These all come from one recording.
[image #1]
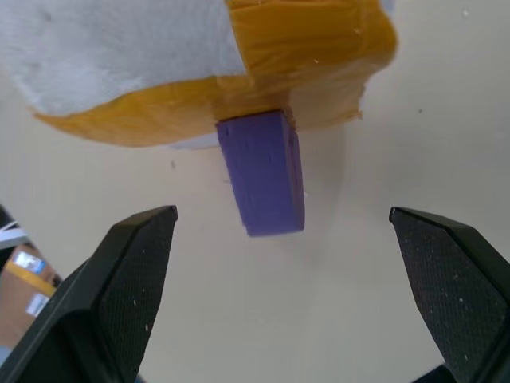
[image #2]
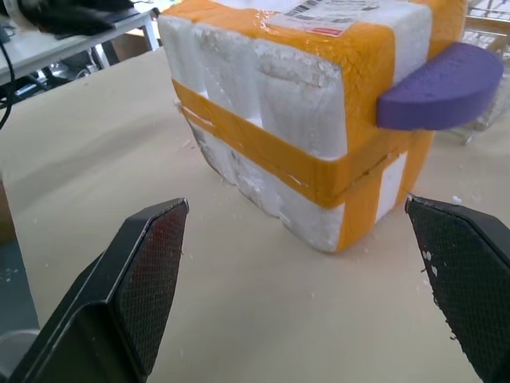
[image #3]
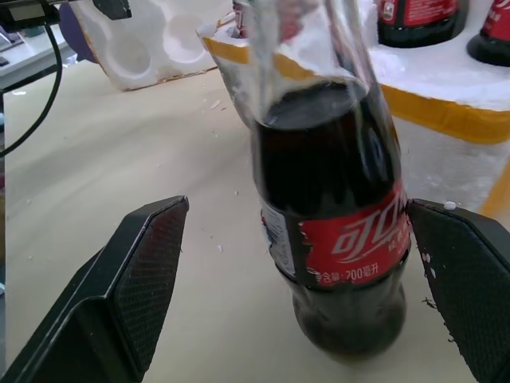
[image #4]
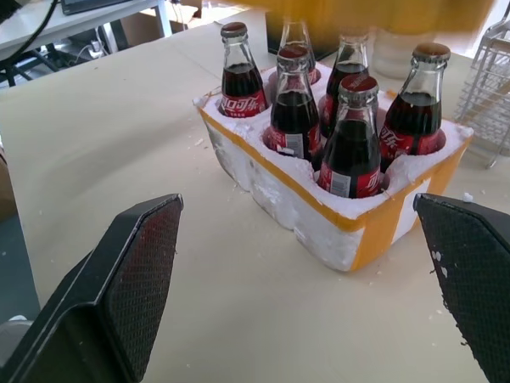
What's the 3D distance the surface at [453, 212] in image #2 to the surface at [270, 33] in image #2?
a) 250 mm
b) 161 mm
b
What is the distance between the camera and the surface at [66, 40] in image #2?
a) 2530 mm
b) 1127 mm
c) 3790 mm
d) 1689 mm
b
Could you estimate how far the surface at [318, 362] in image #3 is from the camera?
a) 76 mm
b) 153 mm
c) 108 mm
b
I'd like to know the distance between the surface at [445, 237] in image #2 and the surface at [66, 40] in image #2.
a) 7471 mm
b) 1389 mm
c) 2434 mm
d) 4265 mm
b
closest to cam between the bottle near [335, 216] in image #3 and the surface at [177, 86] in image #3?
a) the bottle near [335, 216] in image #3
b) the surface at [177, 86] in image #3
a
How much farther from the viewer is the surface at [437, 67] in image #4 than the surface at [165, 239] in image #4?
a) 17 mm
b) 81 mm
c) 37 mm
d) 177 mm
d
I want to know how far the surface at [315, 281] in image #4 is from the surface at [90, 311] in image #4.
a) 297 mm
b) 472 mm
a
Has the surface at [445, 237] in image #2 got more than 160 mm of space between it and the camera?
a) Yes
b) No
b
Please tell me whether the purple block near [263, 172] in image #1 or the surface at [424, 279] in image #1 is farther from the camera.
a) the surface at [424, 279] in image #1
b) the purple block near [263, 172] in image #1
b
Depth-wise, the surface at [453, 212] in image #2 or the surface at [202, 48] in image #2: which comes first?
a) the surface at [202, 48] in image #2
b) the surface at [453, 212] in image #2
b
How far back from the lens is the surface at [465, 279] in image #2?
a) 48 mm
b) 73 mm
b
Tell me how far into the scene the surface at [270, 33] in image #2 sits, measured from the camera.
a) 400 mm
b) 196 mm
b
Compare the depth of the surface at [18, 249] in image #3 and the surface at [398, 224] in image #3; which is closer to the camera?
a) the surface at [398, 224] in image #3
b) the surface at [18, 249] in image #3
a
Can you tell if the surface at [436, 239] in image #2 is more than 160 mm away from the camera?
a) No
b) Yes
a
